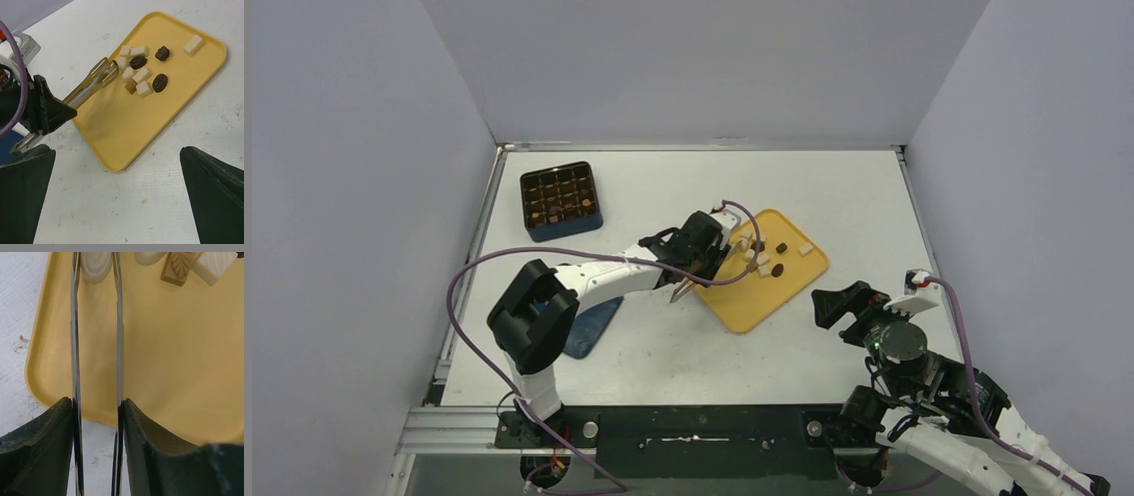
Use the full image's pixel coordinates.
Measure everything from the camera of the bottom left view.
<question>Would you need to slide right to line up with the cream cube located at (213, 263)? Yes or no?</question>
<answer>yes</answer>
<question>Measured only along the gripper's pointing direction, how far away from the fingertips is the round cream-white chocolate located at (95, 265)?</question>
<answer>9 cm</answer>
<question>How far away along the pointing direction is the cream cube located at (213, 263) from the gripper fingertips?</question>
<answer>10 cm</answer>
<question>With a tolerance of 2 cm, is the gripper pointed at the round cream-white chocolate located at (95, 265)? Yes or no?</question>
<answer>no</answer>
